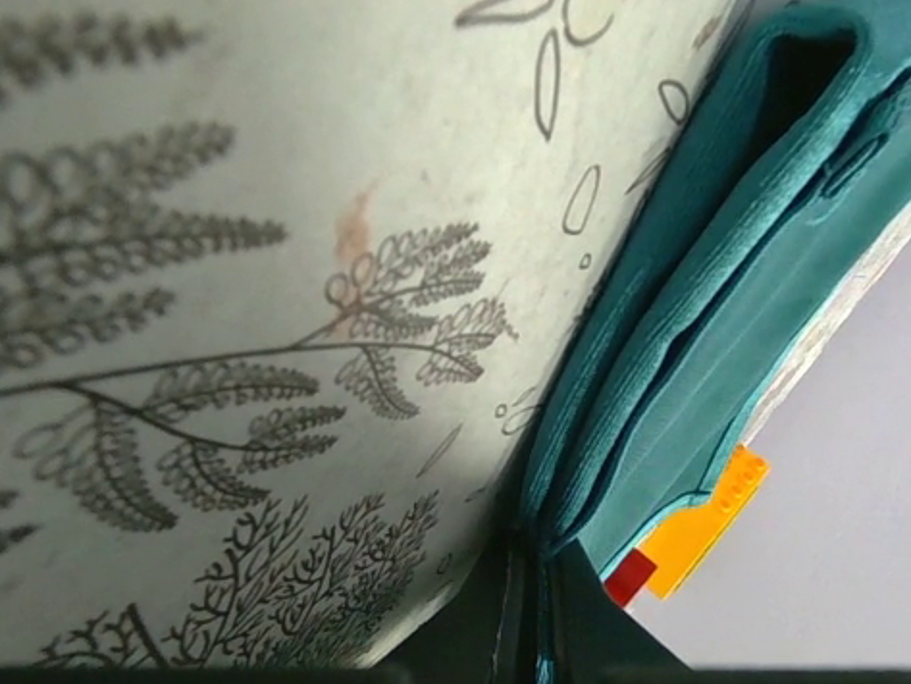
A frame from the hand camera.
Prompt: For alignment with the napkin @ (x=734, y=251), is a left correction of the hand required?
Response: no

